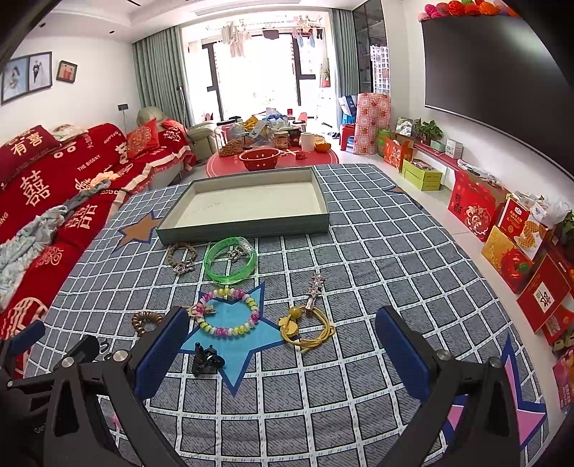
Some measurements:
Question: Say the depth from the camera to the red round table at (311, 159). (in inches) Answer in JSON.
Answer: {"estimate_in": 39.6}

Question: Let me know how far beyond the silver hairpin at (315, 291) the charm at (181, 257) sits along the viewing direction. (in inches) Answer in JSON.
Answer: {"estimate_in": 3.2}

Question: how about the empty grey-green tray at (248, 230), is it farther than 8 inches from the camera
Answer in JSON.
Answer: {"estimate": true}

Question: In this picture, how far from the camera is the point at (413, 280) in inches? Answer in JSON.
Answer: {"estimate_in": 9.9}

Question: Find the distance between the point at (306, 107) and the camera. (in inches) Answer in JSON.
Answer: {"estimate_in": 163.7}

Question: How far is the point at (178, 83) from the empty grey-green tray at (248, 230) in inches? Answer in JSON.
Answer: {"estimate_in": 138.4}

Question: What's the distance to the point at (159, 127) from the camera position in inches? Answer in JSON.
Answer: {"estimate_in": 81.8}

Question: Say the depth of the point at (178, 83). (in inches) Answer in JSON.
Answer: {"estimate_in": 94.5}

